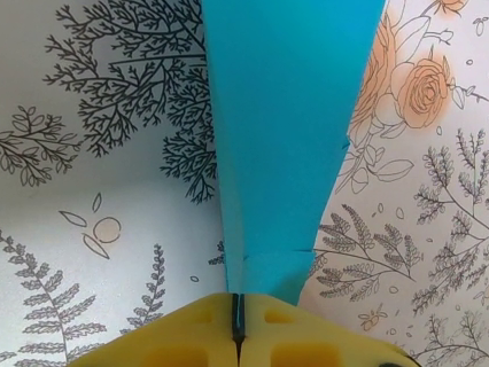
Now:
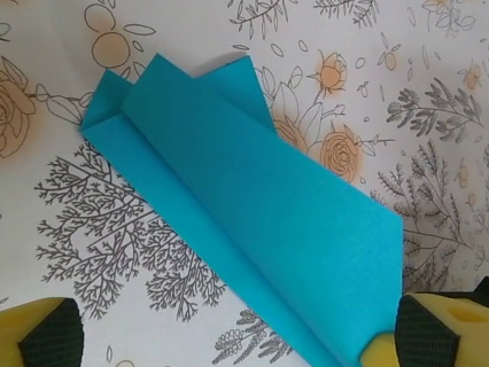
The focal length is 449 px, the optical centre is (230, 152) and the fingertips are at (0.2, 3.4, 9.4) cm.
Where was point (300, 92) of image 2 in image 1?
out of view
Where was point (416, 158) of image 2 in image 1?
out of view
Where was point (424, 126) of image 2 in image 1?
out of view
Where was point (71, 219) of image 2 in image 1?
[101, 20]
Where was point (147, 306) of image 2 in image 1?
[157, 167]
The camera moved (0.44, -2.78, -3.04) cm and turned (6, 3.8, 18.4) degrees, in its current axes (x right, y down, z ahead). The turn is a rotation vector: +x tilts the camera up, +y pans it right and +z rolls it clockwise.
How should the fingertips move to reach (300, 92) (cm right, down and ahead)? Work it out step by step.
In image 1: out of view, so can't triangulate
Estimated depth ~ 19.1 cm
Right of the camera = (x - centre x) * depth / focal length = (300 - 230) * 19.1 / 449 = 3.0 cm
Down from the camera = (y - centre y) * depth / focal length = (92 - 152) * 19.1 / 449 = -2.6 cm
From the fingertips = (right, down, depth) - fingertips = (3.0, -2.6, 19.1) - (0.2, 3.4, 9.4) = (2.8, -6.0, 9.7) cm
Would closing now pinch that exact spot? no
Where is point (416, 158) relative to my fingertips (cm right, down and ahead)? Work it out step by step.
In image 1: out of view, so can't triangulate
Estimated depth ~ 24.6 cm
Right of the camera = (x - centre x) * depth / focal length = (416 - 230) * 24.6 / 449 = 10.2 cm
Down from the camera = (y - centre y) * depth / focal length = (158 - 152) * 24.6 / 449 = 0.3 cm
From the fingertips = (right, down, depth) - fingertips = (10.2, 0.3, 24.6) - (0.2, 3.4, 9.4) = (10.0, -3.1, 15.2) cm
Would closing now pinch that exact spot? no
